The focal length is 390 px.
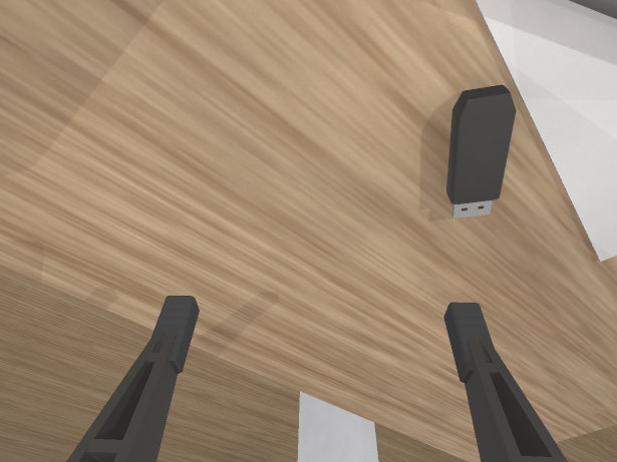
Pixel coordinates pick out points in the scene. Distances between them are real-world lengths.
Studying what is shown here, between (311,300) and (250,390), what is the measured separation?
1.672 meters

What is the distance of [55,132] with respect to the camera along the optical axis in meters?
0.141

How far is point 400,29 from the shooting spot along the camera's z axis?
11.7 centimetres

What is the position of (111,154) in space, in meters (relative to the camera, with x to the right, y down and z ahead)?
(-0.075, -0.029, 0.147)

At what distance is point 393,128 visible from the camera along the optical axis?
139 millimetres

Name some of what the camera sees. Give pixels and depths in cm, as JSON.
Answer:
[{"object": "plug", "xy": [479, 148], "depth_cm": 13.3}]

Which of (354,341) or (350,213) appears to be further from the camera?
(354,341)

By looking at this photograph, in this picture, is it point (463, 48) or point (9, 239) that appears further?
point (9, 239)

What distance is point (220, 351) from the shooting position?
0.777ft

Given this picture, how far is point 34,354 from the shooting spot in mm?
1543

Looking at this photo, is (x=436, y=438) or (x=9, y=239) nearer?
(x=9, y=239)

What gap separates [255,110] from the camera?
0.442ft

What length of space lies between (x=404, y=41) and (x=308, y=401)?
1372mm

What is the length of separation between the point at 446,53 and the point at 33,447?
2940 millimetres

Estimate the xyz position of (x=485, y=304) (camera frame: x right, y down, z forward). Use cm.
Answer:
(9.2, 3.8, 20.3)

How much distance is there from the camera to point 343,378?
0.841ft

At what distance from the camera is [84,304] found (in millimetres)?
1324

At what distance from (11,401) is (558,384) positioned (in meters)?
2.326
